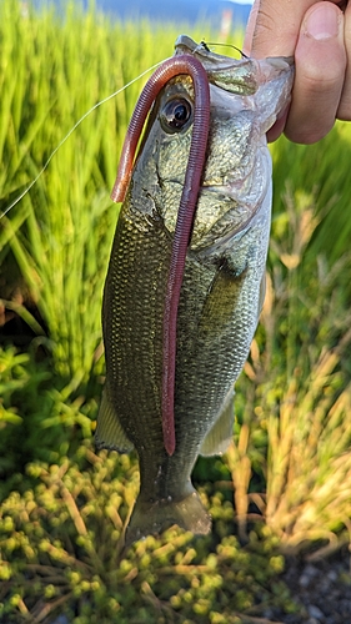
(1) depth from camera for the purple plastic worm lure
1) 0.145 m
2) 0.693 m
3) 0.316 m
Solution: 3) 0.316 m
